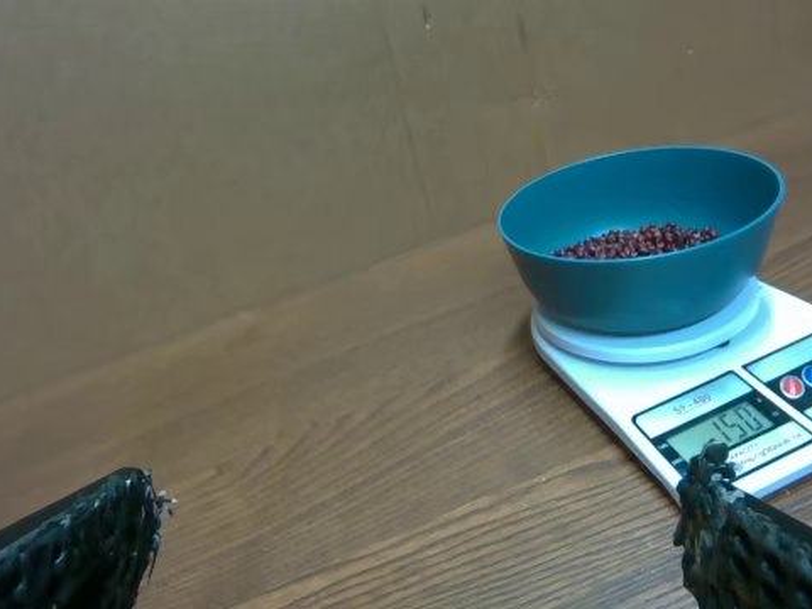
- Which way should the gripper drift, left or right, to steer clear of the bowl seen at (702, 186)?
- Left.
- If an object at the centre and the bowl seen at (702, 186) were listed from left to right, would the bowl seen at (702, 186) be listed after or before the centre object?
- After.
